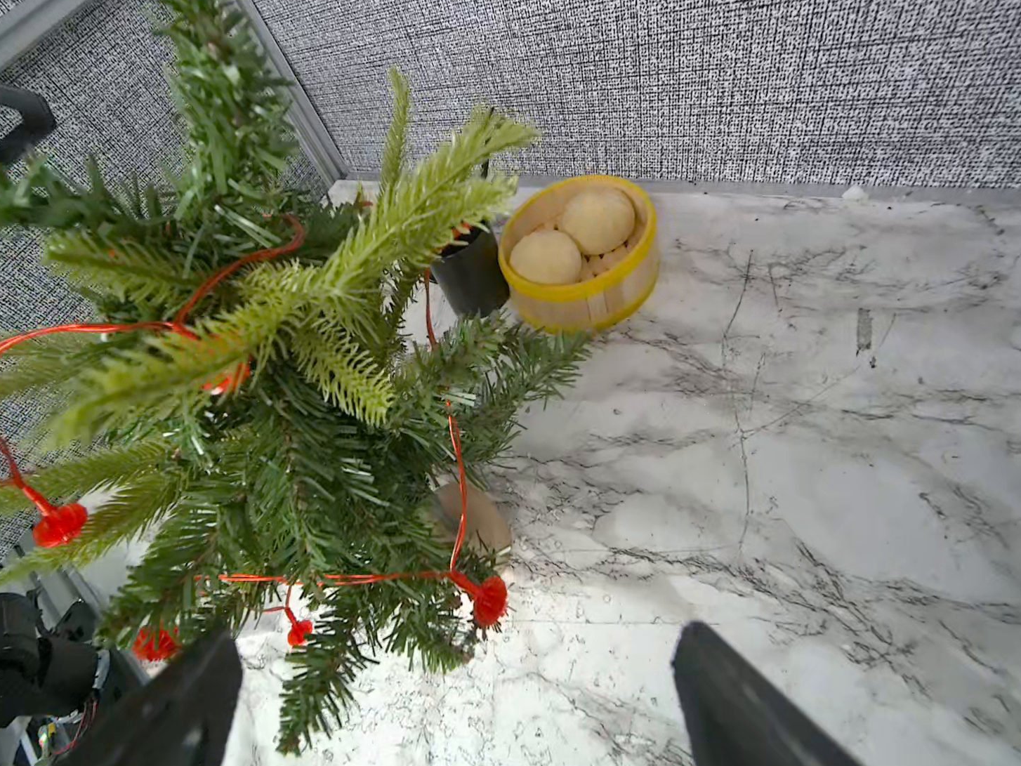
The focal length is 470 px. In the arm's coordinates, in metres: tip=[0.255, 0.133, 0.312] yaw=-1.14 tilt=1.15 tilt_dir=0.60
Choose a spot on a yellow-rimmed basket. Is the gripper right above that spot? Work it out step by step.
Yellow-rimmed basket: pixel (588, 305)
Where the gripper would land: (613, 744)
Error right in the picture ≈ 0.043 m, after correcting for the viewing angle (in raw pixels, the point is left of the landing spot)
Error up in the picture ≈ 0.333 m
Picture right, in the arm's axes = (cos(yaw), sin(yaw)) = (cos(-1.14), sin(-1.14)) = (0.418, -0.909)
Picture up, in the arm's axes = (-sin(yaw), cos(yaw)) = (0.909, 0.418)
Move = error right * picture right + error up * picture up = 0.043 * (0.418, -0.909) + 0.333 * (0.909, 0.418) = (0.321, 0.100) m
Goal = tip + move = (0.255, 0.133) + (0.321, 0.100) = (0.576, 0.233) m
Length of the move = sqrt(0.321^2 + 0.100^2) = 0.336 m
Lined up (within 0.02 m)? 0.336 >= 0.02, so no
